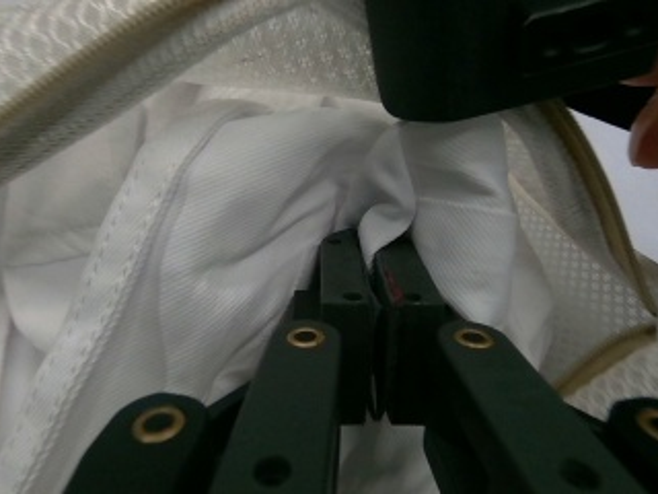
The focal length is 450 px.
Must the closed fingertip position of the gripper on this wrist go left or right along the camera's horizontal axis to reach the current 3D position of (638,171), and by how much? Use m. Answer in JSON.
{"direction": "right", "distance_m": 0.191}

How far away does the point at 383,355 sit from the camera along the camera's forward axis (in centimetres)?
7.7

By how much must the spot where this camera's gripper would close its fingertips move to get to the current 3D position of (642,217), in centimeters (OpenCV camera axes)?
(17.0, -2.4, 14.1)

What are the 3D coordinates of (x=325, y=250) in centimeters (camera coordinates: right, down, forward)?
(-0.1, 0.1, 9.7)

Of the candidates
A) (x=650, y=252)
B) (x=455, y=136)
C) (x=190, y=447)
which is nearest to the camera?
(x=190, y=447)

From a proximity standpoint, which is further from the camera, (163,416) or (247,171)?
(247,171)

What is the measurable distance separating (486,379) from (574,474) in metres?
0.01

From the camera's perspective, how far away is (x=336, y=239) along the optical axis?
10.1 cm

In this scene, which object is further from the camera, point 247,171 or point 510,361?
point 247,171

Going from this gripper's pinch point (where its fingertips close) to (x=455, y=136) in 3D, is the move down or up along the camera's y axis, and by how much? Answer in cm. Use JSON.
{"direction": "up", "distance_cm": 2.7}

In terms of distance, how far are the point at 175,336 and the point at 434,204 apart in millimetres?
62

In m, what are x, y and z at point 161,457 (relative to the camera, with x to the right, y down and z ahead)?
(-0.019, 0.024, 0.050)

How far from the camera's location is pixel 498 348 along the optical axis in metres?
0.07

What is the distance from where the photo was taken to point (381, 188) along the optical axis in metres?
0.10

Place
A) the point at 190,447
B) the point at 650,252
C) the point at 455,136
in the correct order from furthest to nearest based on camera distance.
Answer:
1. the point at 650,252
2. the point at 455,136
3. the point at 190,447

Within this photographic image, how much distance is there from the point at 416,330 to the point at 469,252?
0.02 metres

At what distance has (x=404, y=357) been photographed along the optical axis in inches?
2.97

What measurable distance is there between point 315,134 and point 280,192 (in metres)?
0.01

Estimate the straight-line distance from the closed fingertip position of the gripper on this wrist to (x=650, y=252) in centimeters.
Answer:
19.9

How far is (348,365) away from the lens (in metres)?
0.08

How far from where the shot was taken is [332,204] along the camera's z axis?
109 mm

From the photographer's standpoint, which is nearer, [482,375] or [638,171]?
[482,375]

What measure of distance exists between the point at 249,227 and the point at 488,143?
5.1cm

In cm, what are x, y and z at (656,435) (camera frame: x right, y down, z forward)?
(3.9, 2.2, 5.3)

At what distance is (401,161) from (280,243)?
0.03m

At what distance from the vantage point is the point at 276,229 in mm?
102

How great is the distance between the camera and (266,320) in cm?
10.0
